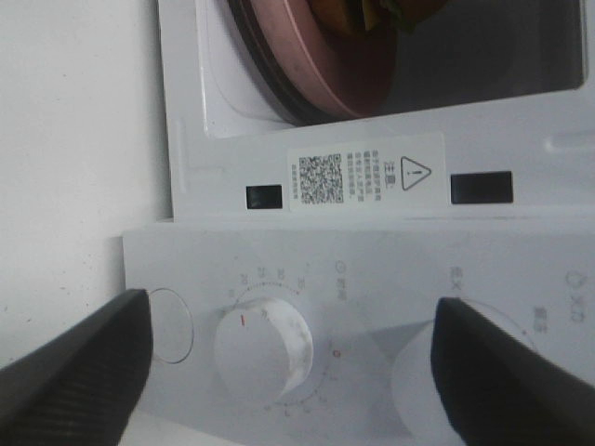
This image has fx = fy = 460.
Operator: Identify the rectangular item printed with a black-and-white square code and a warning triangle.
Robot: It is a warning label with a QR code.
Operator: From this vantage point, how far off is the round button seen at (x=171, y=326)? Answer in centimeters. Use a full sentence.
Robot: Along the camera's viewing axis, the round button seen at (x=171, y=326) is 22.5 cm out.
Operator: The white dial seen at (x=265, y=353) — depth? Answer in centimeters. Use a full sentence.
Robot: Relative to the camera, the white dial seen at (x=265, y=353) sits at a depth of 17.5 cm.
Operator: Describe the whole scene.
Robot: A white appliance that looks like a microwave is seen at an angle, with round knobs and printed markings on its control panel. Above the panel is a label, and a pinkish round dish with something in it is partly visible in the dark interior. Two blurry dark gripper fingers show at the lower left and lower right.
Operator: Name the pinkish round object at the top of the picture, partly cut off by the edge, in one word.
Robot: Dish
